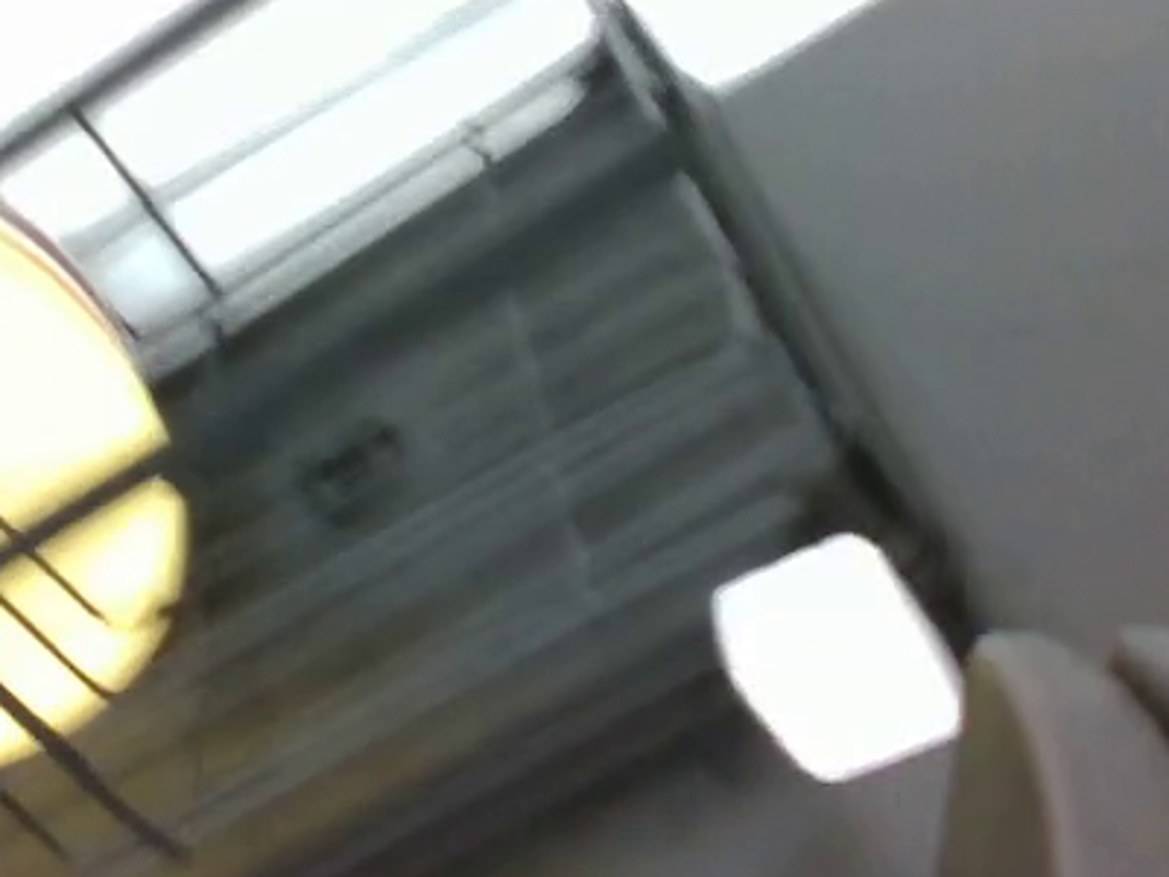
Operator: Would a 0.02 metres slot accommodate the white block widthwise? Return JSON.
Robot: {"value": false}
